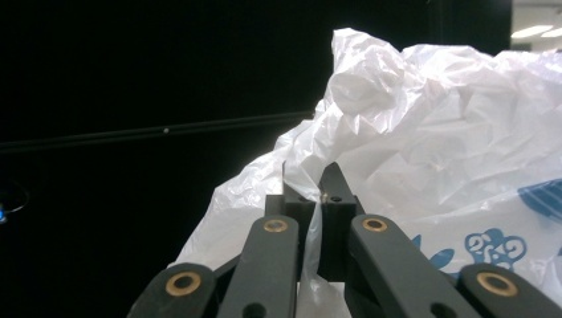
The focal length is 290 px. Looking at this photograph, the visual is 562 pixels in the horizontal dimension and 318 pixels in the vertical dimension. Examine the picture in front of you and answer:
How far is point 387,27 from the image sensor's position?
1.322 meters

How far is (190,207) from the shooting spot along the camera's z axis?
1159 millimetres

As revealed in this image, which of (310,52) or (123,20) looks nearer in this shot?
(123,20)

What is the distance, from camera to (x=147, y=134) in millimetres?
1065

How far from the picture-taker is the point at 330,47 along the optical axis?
1.253 metres

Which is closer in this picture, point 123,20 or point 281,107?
point 123,20

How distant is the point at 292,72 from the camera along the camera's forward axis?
1215mm

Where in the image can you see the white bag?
[424,125]

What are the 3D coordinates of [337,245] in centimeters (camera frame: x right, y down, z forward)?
(1.6, 2.5, 8.3)

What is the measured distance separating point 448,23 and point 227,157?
118.3 cm

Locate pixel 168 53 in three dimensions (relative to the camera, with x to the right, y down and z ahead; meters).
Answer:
(-0.408, -0.385, 1.050)

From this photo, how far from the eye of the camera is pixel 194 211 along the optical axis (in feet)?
3.826

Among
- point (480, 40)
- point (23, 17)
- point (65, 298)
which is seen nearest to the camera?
point (23, 17)

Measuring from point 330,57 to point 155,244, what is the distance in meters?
1.066

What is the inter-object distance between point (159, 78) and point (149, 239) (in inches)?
24.31

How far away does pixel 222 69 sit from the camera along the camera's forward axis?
111.8 centimetres

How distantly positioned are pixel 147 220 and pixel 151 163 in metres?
0.224

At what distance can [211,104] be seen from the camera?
1.125 metres
